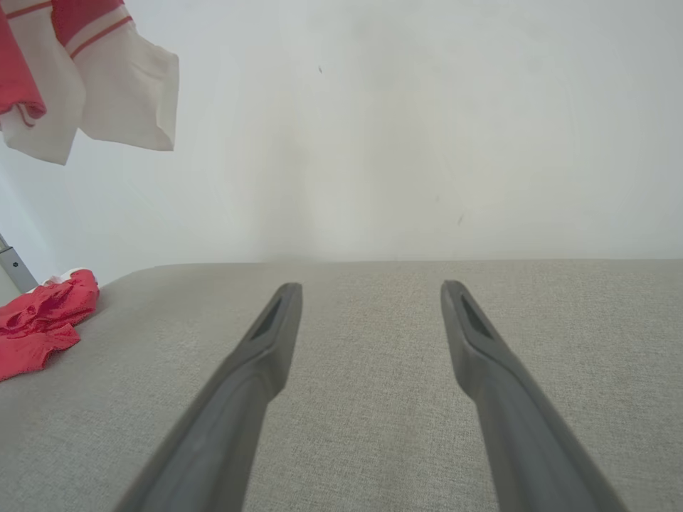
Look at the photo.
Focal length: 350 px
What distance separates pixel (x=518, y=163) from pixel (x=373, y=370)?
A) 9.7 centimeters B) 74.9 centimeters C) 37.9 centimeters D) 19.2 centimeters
C)

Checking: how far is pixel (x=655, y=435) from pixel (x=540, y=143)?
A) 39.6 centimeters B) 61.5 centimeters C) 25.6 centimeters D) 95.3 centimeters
A)

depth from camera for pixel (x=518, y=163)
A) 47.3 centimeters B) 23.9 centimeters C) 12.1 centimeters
A)

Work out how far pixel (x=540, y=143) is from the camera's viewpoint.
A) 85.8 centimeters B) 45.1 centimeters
B)

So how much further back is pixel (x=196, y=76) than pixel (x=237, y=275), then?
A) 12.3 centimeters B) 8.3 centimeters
A)

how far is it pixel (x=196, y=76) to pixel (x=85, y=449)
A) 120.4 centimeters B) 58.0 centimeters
B)

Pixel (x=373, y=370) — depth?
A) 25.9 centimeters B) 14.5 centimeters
A)

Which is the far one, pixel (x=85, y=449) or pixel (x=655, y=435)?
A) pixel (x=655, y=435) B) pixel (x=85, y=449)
B)

